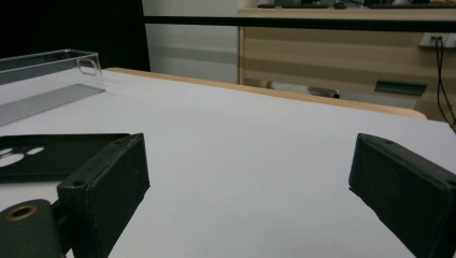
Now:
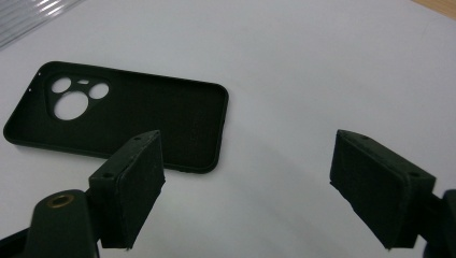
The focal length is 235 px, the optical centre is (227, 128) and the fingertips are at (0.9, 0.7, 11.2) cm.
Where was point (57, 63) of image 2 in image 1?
[4, 138]
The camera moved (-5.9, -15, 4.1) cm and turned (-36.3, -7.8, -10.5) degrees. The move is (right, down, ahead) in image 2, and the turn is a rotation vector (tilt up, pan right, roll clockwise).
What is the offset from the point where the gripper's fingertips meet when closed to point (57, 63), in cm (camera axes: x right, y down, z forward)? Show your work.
Match in image 1: (4, 138)
Lens distortion: small
Without the rotation = (4, 138) rotated by (36.3, 7.8, 10.5) degrees = (29, -68)
Disparity in y = -68 - 63 = -131 px
Pixels from centre = -68 - 128 = -196 px
Depth = (focal length × move down - pixels from centre × move ahead) / disparity = (235 × (-15) - (-196) × 4.1) / (-131) = (-3525 - (-803.6)) / (-131) = -2721.4 / (-131) = 20.8 cm
Right of the camera ≈ -15.2 cm
Down from the camera ≈ -5.8 cm
Offset = (right, down, depth) - fingertips = (-15.2, -5.8, 20.8) - (0.9, 0.7, 11.2) = (-16.1, -6.5, 9.6) cm
If I closed now, would that point be between the fingertips? no
